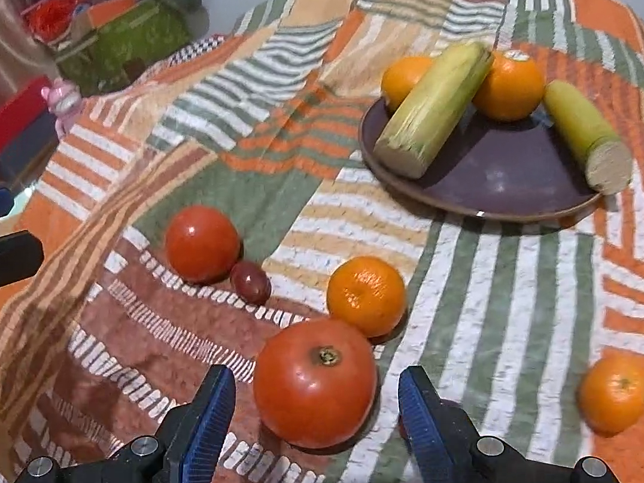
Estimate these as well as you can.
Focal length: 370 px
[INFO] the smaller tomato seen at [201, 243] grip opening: 4 cm.
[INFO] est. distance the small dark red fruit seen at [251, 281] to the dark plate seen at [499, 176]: 17 cm.
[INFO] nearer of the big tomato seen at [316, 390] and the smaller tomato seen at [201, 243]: The big tomato.
